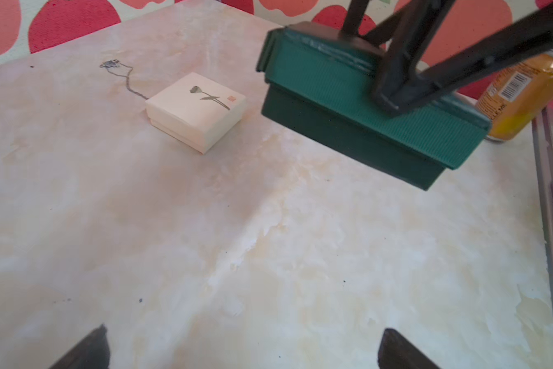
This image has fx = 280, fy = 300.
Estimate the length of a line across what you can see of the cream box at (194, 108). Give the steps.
True size: about 9.1 cm
Edges: (177, 139), (211, 79)
Apparent size = sqrt((211 - 177)^2 + (139 - 79)^2) = 69 px
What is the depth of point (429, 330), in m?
0.23
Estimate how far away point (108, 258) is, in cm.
24.0
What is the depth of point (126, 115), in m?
0.36
